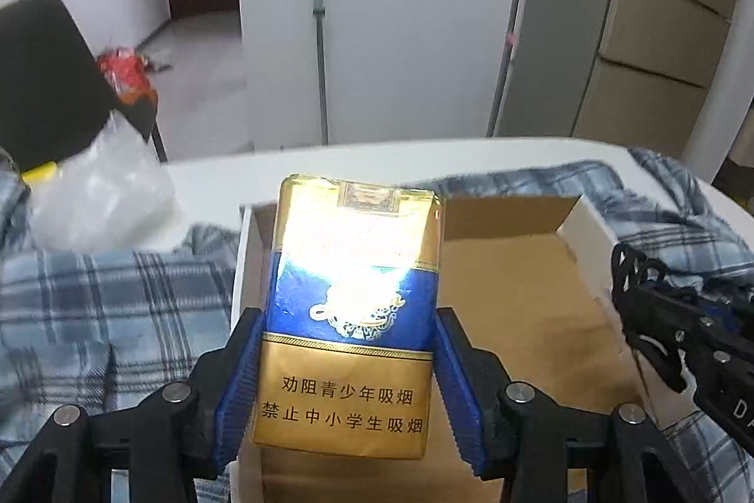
Is a small leftward camera yaw a good way to centre the cardboard box at pixel (525, 264)?
=> no
If a hand at the photo's centre retreats from the blue plaid cloth at pixel (36, 333), does it go right or left?
=> right
If the cardboard box at pixel (525, 264) were slid straight up to the top edge of the photo, would it still be in the right half?
=> yes
